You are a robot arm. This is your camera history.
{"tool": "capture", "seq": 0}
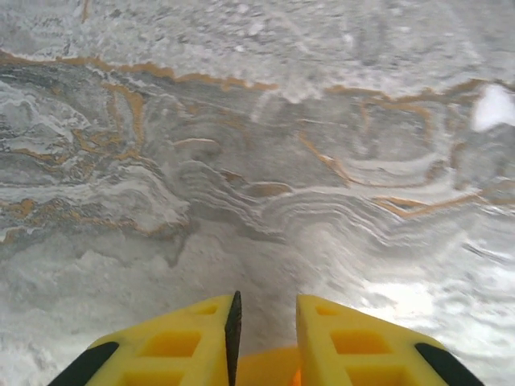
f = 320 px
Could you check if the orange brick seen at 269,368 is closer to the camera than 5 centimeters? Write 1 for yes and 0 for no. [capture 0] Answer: 0
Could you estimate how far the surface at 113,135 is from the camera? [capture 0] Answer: around 10.5 centimeters
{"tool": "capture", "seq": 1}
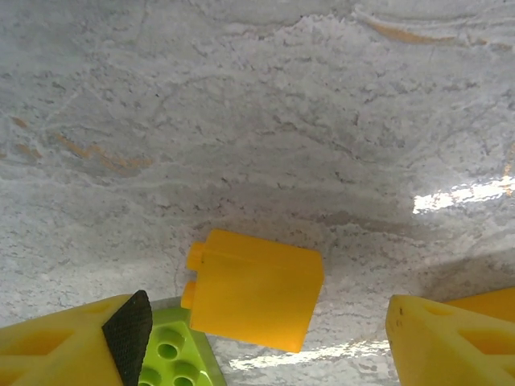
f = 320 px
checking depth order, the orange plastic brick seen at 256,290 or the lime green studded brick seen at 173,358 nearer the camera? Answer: the orange plastic brick
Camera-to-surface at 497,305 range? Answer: around 10.2 centimeters
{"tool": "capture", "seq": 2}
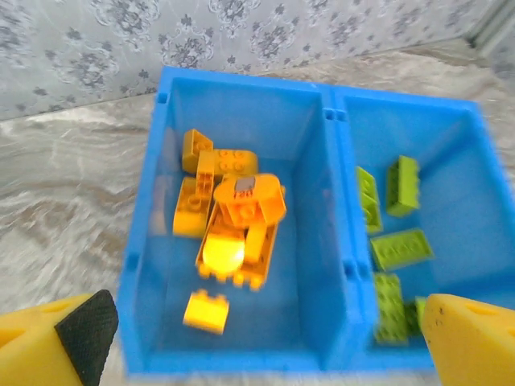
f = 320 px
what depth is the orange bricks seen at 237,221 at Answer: around 29.2 centimeters
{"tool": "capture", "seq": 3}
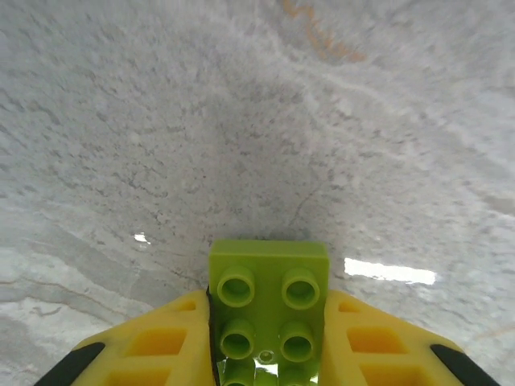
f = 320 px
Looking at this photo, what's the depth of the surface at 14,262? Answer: around 9.9 centimeters
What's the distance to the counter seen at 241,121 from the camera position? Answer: around 9.1 centimeters
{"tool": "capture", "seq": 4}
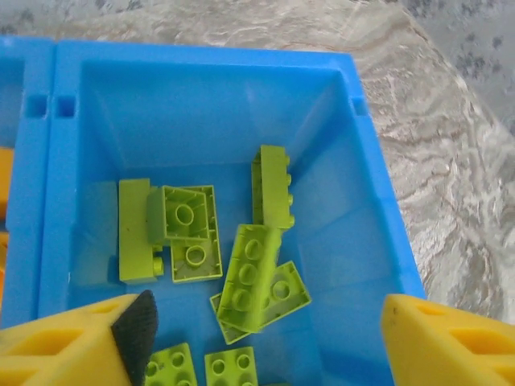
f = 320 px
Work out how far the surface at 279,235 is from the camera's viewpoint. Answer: around 21.8 centimeters
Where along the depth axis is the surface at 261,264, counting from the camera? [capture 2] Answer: around 28.9 centimeters
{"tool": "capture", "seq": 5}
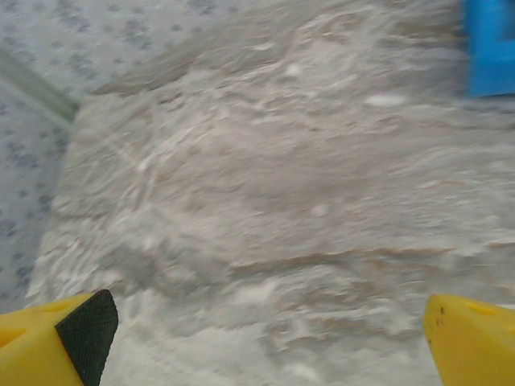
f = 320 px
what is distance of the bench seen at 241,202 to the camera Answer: around 29.2 centimeters
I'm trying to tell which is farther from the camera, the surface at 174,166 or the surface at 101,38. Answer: the surface at 101,38
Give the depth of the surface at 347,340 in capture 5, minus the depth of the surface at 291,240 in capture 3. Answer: 11.5 centimeters
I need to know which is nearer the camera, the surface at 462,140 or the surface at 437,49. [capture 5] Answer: the surface at 462,140
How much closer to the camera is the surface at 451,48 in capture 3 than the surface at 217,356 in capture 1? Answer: 4.1 centimeters
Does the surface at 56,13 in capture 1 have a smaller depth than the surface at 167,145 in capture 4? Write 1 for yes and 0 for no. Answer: 1
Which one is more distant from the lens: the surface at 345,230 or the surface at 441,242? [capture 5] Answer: the surface at 345,230
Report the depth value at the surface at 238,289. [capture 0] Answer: around 11.4 centimeters
